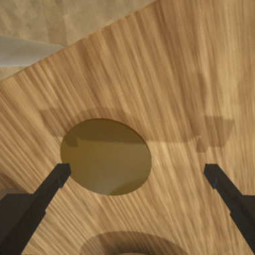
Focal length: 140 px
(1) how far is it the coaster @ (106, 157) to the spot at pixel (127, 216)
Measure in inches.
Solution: Close to 3.6 inches.
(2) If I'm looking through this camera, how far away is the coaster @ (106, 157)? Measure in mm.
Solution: About 133 millimetres from the camera.
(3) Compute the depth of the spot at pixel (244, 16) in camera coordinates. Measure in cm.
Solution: Around 8.0 centimetres.
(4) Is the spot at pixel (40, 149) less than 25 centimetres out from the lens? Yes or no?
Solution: Yes
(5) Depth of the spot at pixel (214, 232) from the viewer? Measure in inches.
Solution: Looks like 6.4 inches.
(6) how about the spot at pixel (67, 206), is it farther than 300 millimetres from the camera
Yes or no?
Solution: No
